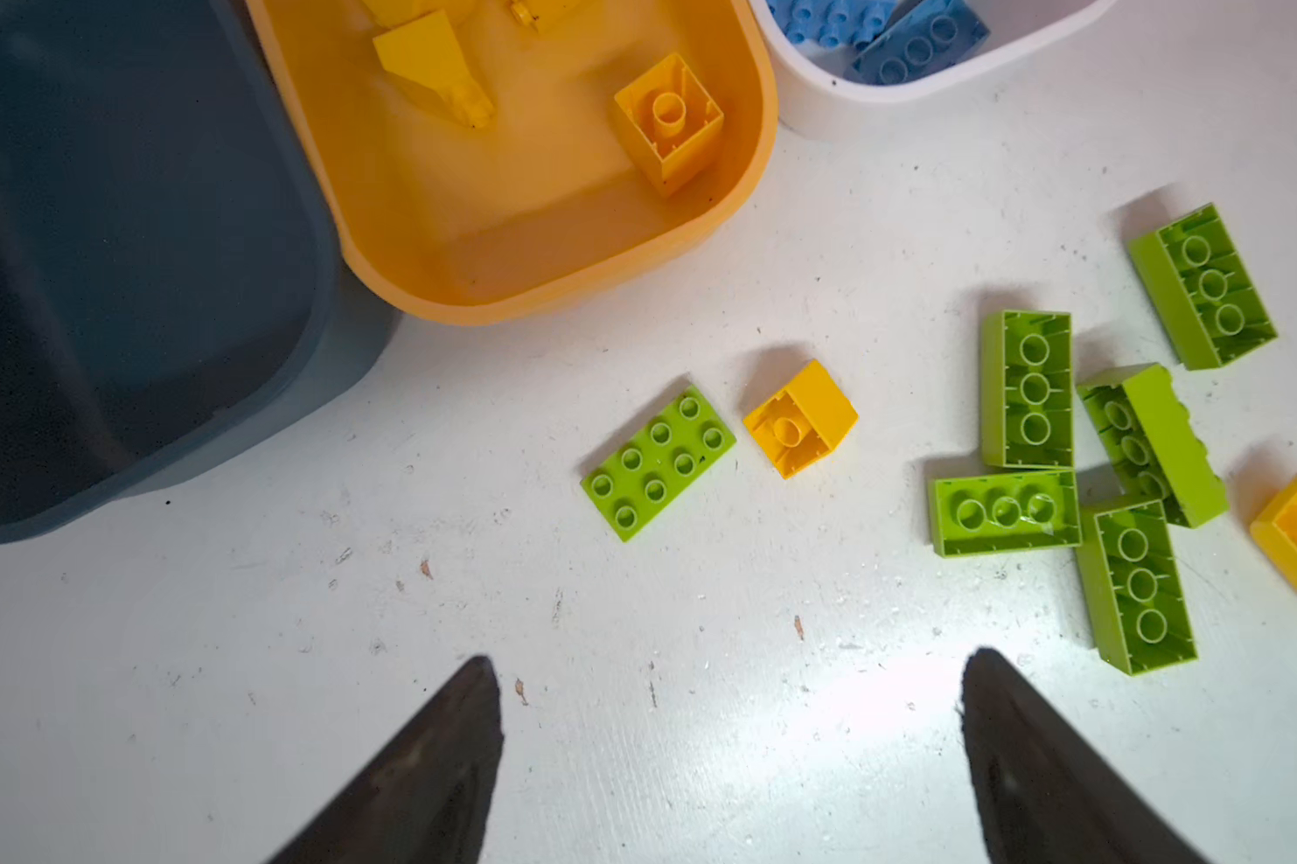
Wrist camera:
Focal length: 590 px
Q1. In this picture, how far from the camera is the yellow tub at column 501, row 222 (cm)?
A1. 26.7

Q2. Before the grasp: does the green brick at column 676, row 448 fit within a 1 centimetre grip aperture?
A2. No

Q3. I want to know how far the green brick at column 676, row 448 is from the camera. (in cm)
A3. 25.6

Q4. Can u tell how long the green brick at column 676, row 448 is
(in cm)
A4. 6.3

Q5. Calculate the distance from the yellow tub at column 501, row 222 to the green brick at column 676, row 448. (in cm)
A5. 12.4

